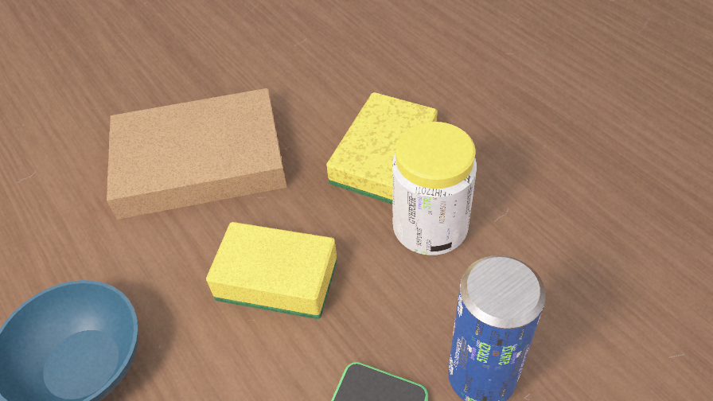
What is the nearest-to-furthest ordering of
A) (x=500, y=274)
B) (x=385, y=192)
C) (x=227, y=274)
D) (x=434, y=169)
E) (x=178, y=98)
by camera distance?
1. (x=500, y=274)
2. (x=434, y=169)
3. (x=227, y=274)
4. (x=385, y=192)
5. (x=178, y=98)

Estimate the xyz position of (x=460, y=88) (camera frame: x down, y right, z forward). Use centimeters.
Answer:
(-12.4, 11.5, 72.3)

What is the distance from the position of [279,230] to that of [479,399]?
0.216 metres

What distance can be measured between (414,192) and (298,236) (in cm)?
11.2

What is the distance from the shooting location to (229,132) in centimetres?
65.4

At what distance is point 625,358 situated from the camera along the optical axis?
517 mm

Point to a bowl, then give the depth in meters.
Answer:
(68, 344), 0.544 meters

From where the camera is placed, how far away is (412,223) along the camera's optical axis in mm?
553

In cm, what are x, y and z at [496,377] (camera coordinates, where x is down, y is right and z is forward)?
(12.2, 9.7, 45.1)

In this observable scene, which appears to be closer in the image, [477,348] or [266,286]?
[477,348]

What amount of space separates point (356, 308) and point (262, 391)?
10.3 cm

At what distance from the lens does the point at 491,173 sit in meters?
0.643

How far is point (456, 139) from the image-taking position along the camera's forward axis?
527 millimetres

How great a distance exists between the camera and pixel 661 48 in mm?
749

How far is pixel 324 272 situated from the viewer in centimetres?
54.1

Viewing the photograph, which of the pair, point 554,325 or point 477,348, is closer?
point 477,348

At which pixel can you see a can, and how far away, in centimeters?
(493, 327), 39.7 centimeters

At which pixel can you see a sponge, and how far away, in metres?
[374,145], 0.635 metres

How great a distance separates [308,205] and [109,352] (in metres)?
0.217

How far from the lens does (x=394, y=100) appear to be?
674 mm
